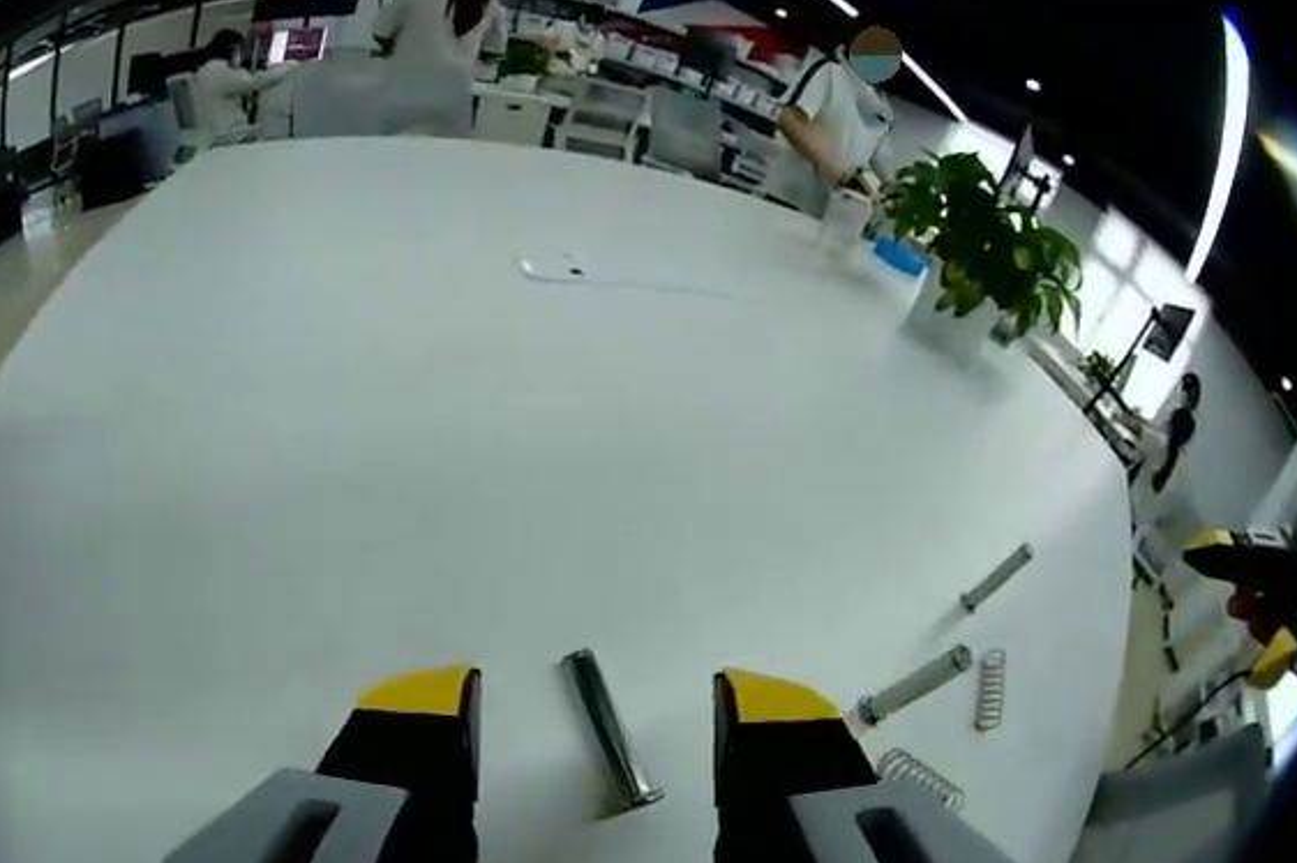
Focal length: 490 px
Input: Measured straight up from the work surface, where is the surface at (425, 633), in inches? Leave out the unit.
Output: 0.0
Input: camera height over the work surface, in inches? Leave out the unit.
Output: 6.5
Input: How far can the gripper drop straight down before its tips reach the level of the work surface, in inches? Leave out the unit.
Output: 2.0
